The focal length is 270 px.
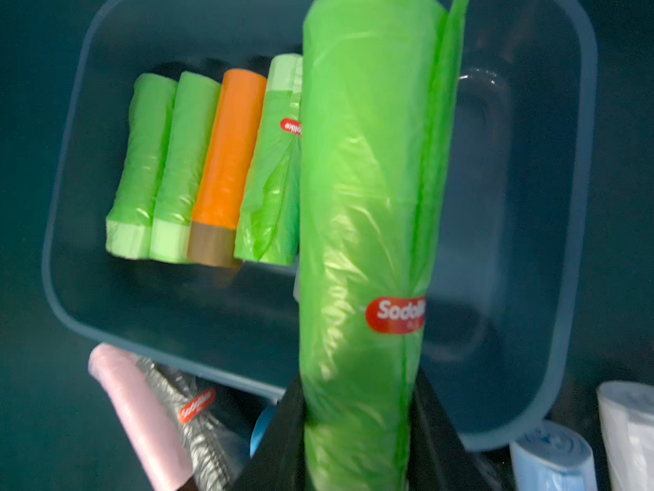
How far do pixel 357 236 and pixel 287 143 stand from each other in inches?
5.98

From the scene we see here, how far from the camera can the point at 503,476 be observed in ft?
0.600

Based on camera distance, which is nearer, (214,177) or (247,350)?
(247,350)

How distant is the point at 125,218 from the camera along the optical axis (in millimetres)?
236

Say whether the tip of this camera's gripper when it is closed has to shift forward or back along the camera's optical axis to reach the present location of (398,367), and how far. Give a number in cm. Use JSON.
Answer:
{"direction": "back", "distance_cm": 2.8}

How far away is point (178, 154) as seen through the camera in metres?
0.230

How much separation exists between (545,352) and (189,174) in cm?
26.4

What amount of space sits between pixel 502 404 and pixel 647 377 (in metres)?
0.126

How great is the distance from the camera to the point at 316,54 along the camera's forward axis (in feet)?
0.219

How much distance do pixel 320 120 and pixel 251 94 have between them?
179 mm

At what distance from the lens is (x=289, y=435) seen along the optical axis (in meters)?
0.071

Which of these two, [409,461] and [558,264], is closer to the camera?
[409,461]

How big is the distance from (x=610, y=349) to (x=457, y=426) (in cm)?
13.6

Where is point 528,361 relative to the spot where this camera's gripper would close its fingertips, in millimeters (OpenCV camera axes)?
(101, 12, 52)

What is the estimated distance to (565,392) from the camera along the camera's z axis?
189mm

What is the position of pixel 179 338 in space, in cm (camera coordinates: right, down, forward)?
(-10.3, 6.0, 20.3)

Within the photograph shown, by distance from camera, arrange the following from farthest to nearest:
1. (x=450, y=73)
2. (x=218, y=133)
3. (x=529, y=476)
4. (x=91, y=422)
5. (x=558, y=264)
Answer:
(x=91, y=422) → (x=218, y=133) → (x=529, y=476) → (x=558, y=264) → (x=450, y=73)

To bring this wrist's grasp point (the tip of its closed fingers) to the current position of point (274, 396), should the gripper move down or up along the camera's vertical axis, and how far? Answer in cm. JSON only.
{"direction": "down", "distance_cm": 3.4}

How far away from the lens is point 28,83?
1.116 ft

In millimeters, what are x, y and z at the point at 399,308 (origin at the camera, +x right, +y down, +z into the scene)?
(18, 14, 66)

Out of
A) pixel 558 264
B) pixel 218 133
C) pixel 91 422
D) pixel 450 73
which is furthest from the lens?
pixel 91 422

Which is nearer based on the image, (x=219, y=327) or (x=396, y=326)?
(x=396, y=326)

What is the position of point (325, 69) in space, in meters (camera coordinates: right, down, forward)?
(0.000, -0.040, 0.065)

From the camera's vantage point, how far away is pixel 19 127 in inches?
13.45

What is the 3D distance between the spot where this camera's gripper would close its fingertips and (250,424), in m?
0.181

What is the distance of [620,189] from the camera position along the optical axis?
18.3 cm

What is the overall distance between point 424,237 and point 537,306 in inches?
5.14
